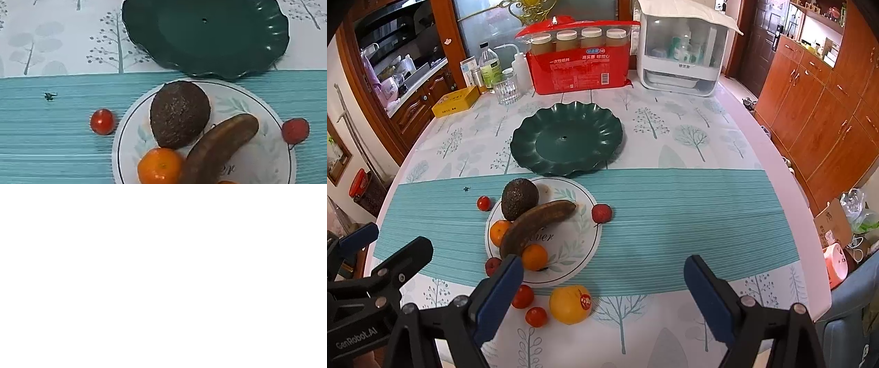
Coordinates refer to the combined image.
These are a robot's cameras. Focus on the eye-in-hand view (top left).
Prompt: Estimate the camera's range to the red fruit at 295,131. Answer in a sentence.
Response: The camera is 32.8 cm from the red fruit at 295,131.

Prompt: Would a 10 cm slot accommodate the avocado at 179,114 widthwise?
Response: Yes.

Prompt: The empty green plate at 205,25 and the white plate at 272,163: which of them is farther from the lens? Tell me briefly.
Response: Probably the empty green plate.

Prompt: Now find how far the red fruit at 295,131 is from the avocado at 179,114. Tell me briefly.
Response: 13.4 cm

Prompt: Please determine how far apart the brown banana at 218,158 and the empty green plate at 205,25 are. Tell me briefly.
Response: Straight line: 23.2 cm.

